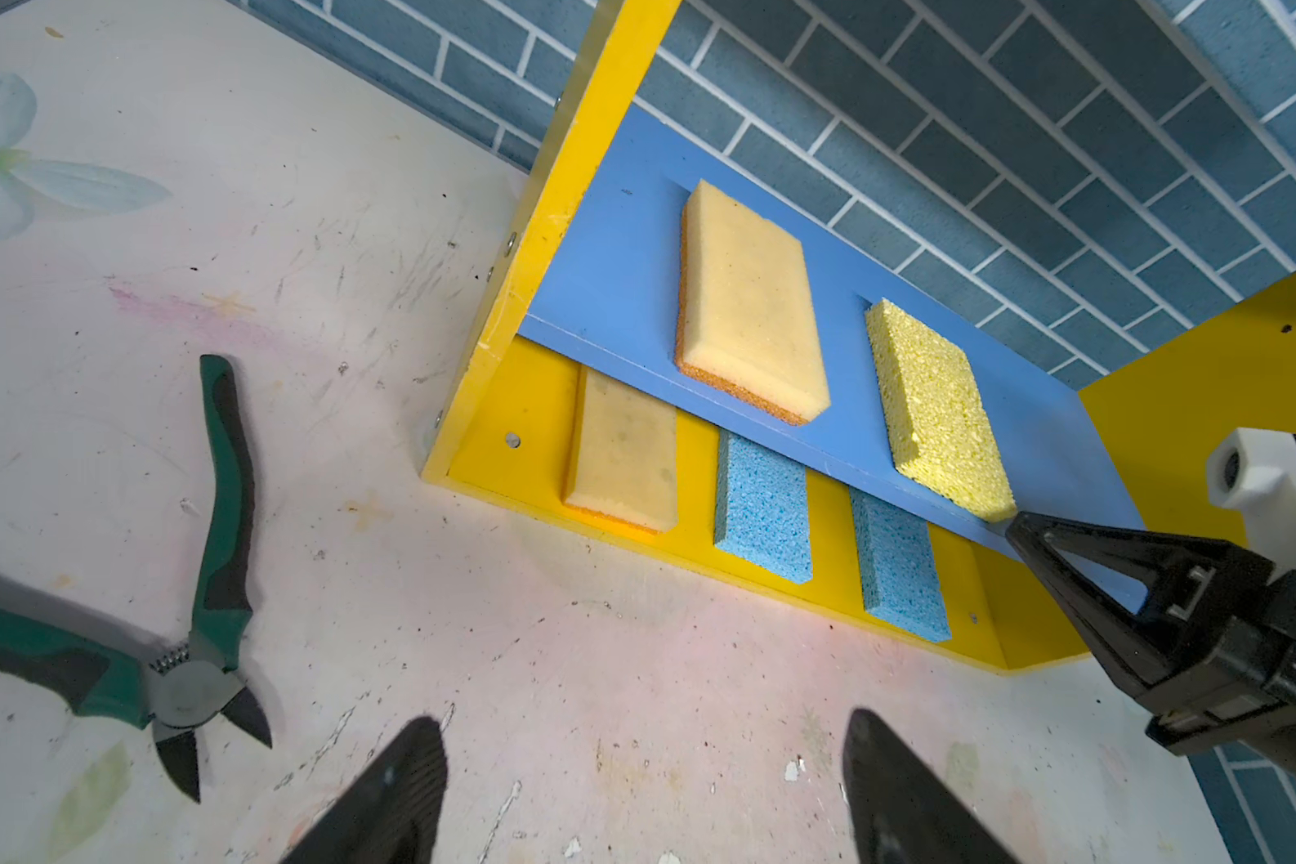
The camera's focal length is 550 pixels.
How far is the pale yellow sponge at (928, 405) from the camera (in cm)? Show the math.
Physical size ~ 12.2 cm
Edge pixels: (896, 306), (963, 508)
Size in the image = sqrt((963 - 896)**2 + (508 - 306)**2) = 213 px
Distance = focal length * physical size / size in the image = 550 * 12.2 / 213 = 31.5 cm
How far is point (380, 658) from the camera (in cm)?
26.0
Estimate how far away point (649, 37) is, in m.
0.138
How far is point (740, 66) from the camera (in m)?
0.445
